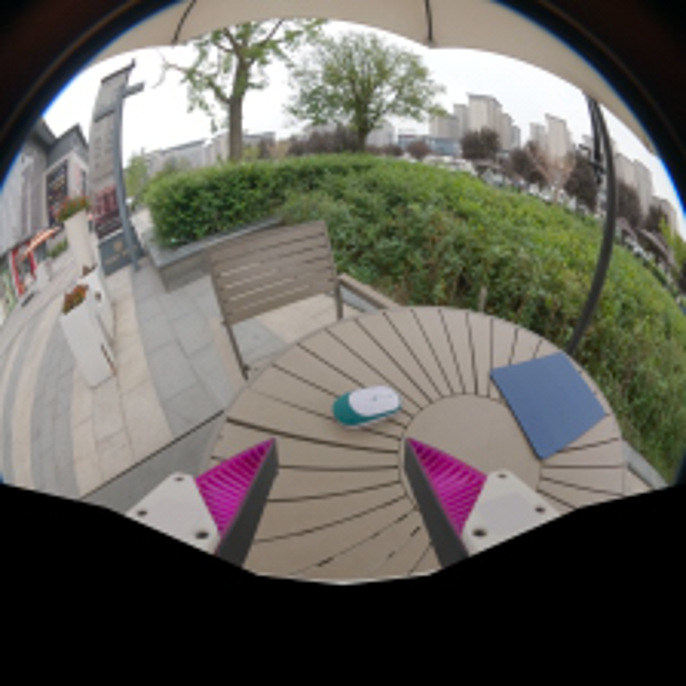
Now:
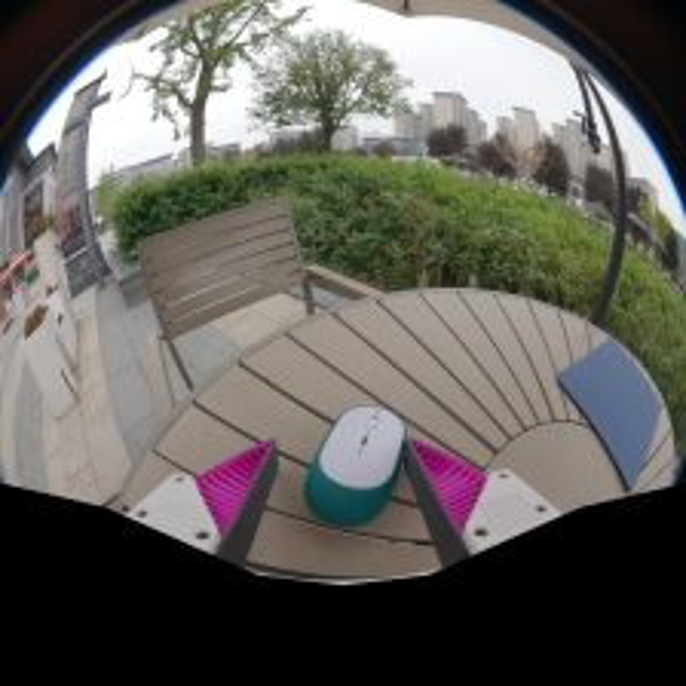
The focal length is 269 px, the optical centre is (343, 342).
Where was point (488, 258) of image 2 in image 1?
[498, 273]
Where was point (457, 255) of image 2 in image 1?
[472, 267]
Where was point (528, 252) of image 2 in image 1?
[533, 270]
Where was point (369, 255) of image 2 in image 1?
[394, 261]
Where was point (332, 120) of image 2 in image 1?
[366, 122]
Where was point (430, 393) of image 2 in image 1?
[400, 370]
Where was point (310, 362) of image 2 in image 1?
[338, 348]
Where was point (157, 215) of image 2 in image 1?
[198, 208]
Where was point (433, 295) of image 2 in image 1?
[423, 312]
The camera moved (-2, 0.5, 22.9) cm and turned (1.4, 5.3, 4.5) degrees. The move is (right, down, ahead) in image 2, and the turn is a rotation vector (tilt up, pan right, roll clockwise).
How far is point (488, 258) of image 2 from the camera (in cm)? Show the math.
Match in image 1: (498, 273)
Lens distortion: too large to triangulate
Depth ≈ 134.9 cm
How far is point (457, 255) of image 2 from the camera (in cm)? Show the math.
Match in image 1: (472, 267)
Lens distortion: too large to triangulate
Depth ≈ 149.4 cm
